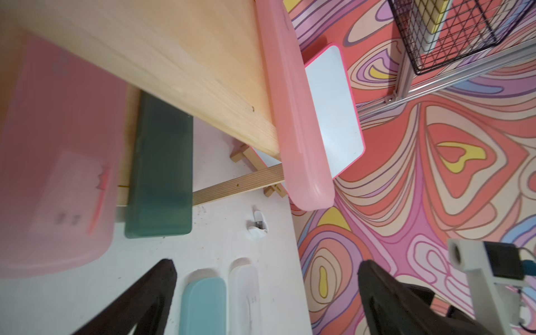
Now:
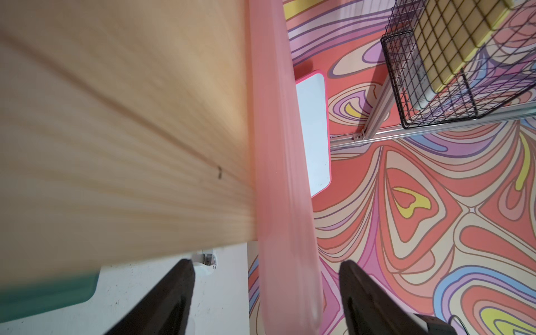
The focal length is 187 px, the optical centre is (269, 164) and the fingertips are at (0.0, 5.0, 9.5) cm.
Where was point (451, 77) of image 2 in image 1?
[440, 16]
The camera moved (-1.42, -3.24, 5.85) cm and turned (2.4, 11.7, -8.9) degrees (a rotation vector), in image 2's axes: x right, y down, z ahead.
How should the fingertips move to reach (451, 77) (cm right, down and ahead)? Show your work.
In image 1: (440, 16)
Lens distortion: small
Without the rotation = (440, 16) rotated by (-2.4, -11.7, 8.9) degrees = (393, 69)
Shift in x = 393 - 451 = -58 px
Pixels from centre = 393 - 269 = 124 px
Depth = (focal length · move right - pixels from centre · move ahead) / shift = (187 · (-1.42) - 124 · 5.85) / (-58) = (-265.54 - 725.4) / (-58) = -990.94 / (-58) = 17.1 cm
Right of the camera ≈ 16.7 cm
Down from the camera ≈ -7.5 cm
Offset = (right, down, depth) - fingertips = (16.7, -7.5, 17.1) - (0.0, 5.0, 9.5) = (16.7, -12.5, 7.6) cm
Between the fingers? no
